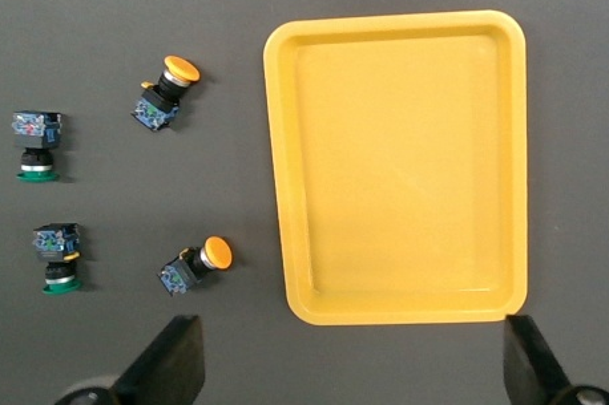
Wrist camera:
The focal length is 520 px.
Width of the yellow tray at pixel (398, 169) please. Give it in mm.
Approximately 267 mm
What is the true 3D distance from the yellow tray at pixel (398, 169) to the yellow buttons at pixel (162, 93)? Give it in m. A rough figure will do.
Approximately 0.27 m
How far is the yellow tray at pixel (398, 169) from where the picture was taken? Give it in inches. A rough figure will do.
Approximately 22 in
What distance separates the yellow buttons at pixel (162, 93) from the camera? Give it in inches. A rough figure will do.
Approximately 22 in
